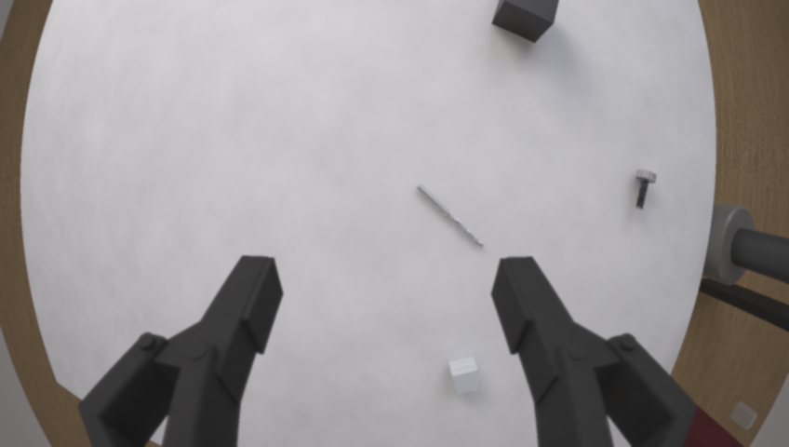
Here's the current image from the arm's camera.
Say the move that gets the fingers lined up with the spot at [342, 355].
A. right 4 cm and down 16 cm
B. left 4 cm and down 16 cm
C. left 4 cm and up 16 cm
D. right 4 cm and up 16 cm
B. left 4 cm and down 16 cm
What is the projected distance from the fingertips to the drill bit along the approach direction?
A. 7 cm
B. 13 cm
B. 13 cm
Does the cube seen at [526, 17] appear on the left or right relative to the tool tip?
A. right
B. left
A. right
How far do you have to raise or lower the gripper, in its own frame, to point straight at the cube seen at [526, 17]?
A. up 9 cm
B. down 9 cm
A. up 9 cm
